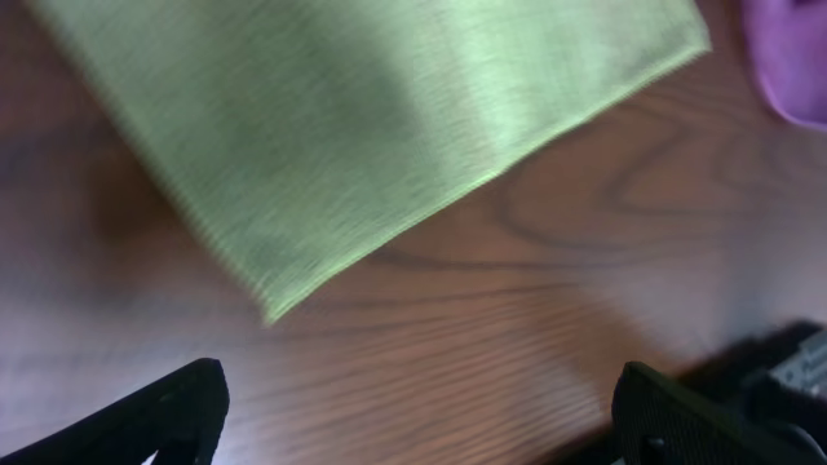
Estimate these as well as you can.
the move, not forward, that aims the claw at the purple cloth at 785,23? -> Translate 29.7 cm right and 7.6 cm up.
Moving forward 70 cm along where it's aimed, does the hand stay short of the purple cloth at 785,23? Answer yes or no. -> no
